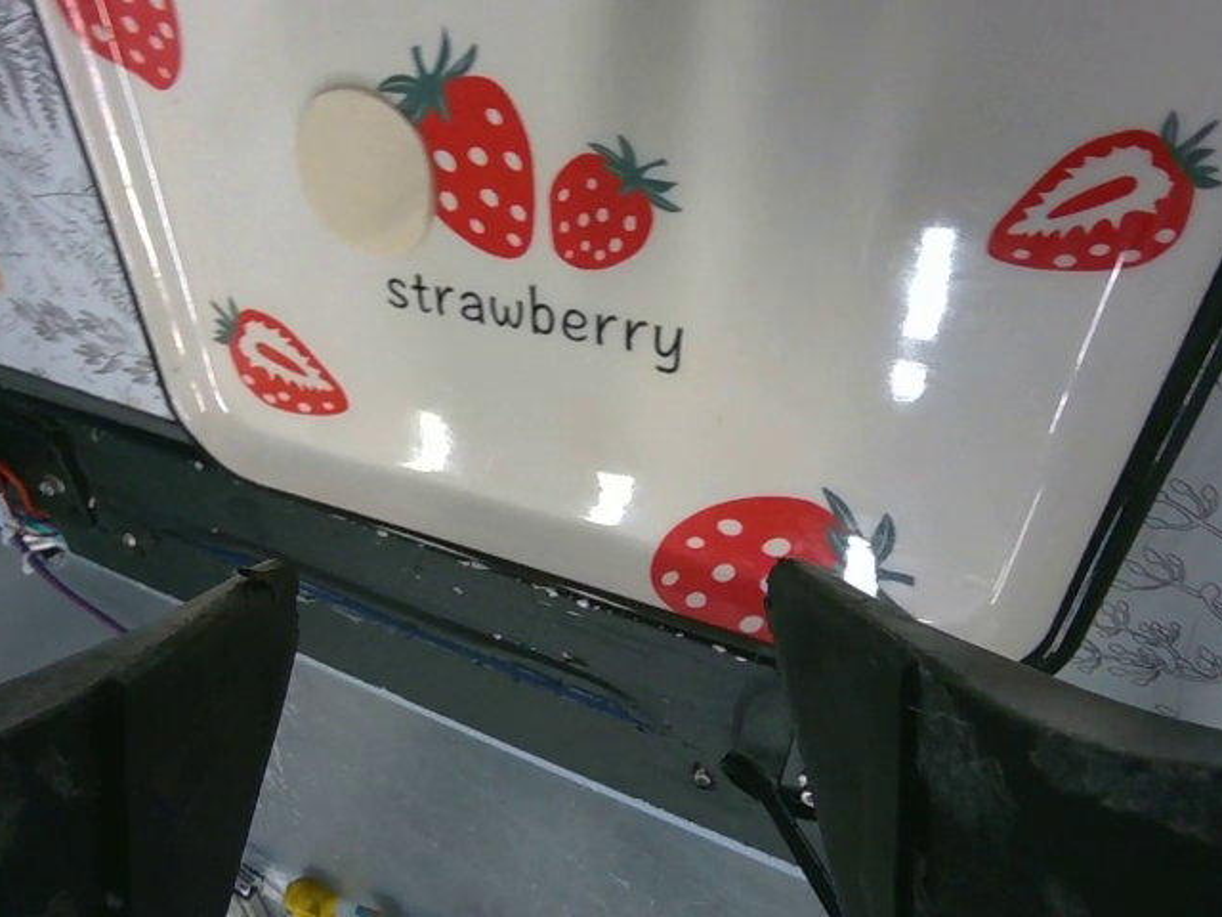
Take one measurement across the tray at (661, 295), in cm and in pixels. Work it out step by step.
Physical span: about 35.1 cm
Opposite edges: (147, 328), (1186, 328)
Span in the image = 1186 - 147 = 1039 px
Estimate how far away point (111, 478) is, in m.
0.47
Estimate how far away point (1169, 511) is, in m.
0.21
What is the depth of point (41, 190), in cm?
35.5
